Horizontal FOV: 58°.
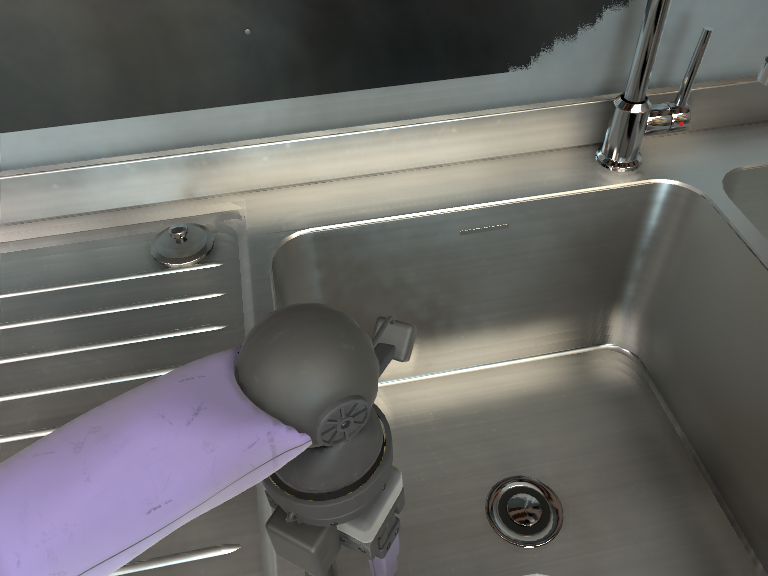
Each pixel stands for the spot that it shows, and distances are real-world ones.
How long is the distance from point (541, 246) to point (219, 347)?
41.0cm

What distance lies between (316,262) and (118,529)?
0.545m

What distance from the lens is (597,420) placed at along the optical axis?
0.907m

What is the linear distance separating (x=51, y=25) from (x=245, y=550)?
0.513m

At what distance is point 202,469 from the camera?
265mm

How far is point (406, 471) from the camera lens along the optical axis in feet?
2.823

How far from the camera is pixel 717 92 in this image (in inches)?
33.12

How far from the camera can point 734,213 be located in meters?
0.760

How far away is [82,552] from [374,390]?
128 millimetres

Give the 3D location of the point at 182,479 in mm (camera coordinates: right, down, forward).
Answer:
(-77, 73, 263)

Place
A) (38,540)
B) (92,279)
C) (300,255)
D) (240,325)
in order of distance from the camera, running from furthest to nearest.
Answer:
(300,255), (92,279), (240,325), (38,540)

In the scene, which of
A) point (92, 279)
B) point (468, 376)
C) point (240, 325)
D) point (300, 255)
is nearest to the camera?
point (240, 325)

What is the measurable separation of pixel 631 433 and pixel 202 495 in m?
0.743

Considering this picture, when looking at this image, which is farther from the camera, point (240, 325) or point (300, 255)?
point (300, 255)

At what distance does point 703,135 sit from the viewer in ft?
2.847

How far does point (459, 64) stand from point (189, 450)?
0.614 meters

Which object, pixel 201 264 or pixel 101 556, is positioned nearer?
pixel 101 556

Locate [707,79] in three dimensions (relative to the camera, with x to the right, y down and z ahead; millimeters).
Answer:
(398, -256, 850)

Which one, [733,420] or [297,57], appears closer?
[297,57]

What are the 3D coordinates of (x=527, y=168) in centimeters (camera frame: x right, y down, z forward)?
(17.2, -14.3, 82.7)

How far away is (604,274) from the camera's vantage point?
896mm

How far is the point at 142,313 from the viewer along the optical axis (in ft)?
2.236

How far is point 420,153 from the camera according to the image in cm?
81.8
